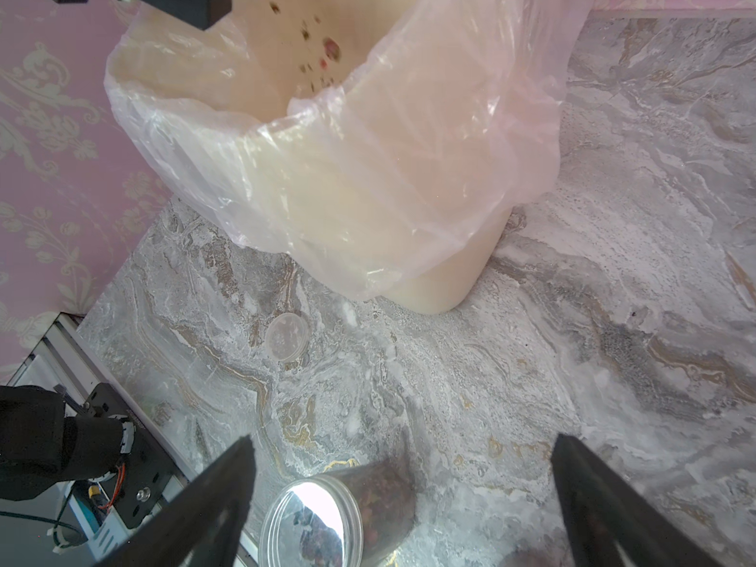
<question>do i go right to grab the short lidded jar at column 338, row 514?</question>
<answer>no</answer>
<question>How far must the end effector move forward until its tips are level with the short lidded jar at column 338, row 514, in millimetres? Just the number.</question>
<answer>51</answer>
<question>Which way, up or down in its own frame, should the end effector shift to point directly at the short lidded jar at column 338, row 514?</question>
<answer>down</answer>
